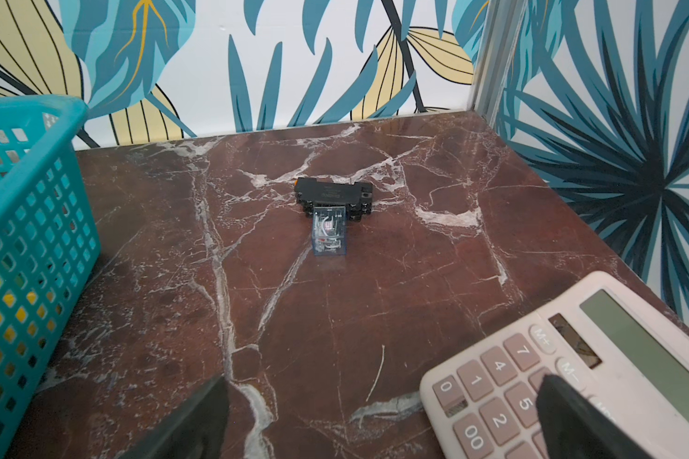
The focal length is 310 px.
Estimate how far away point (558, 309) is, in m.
0.209
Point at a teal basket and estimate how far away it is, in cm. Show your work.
Position in the image: (22, 250)
Edges: (21, 97), (21, 418)
Apparent size = 418 - 97 = 321 px
Actual size ~ 18.7 cm
Distance = focal length * actual size / apparent size = 310 * 18.7 / 321 = 18.1 cm
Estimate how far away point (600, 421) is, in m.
0.073
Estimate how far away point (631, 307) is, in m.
0.195
